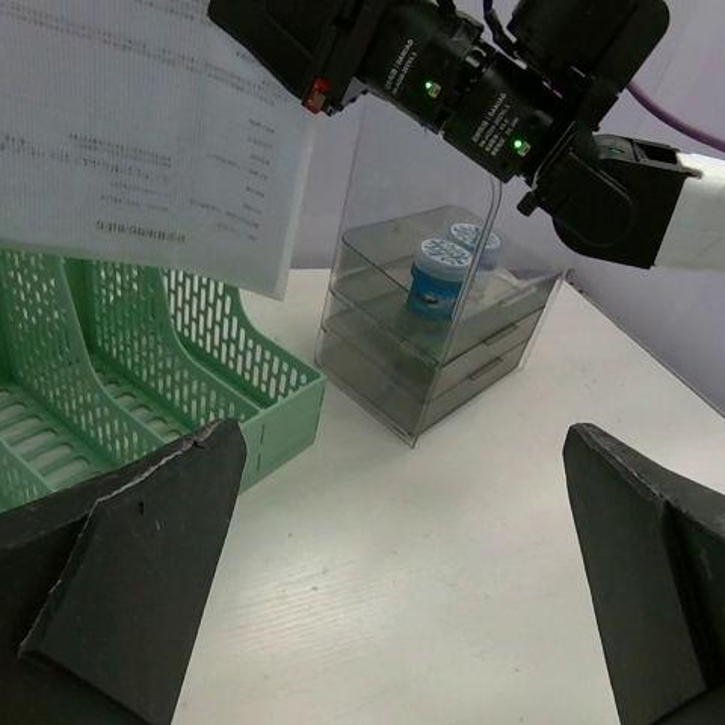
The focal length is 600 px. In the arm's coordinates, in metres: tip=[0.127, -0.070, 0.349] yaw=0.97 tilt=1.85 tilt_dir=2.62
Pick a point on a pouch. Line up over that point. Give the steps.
Pouch: at (115, 136)
Where the gripper would land: below the image
Gap right in the image ≈ -0.190 m
Gap up in the image ≈ 0.283 m
Image right, in the arm's axes = (cos(yaw), sin(yaw)) = (cos(0.97), sin(0.97)) = (0.565, 0.825)
Image up, in the arm's axes = (-sin(yaw), cos(yaw)) = (-0.825, 0.565)
Move = gap right × image right + gap up × image up = -0.190 × (0.565, 0.825) + 0.283 × (-0.825, 0.565) = (-0.341, 0.003) m
Target = tip + move = (0.127, -0.070) + (-0.341, 0.003) = (-0.214, -0.067) m
Length of the move = √((-0.341)² + 0.003²) = 0.341 m
Lined up to begin with (within 0.02 m)? 0.341 ≥ 0.02, so no
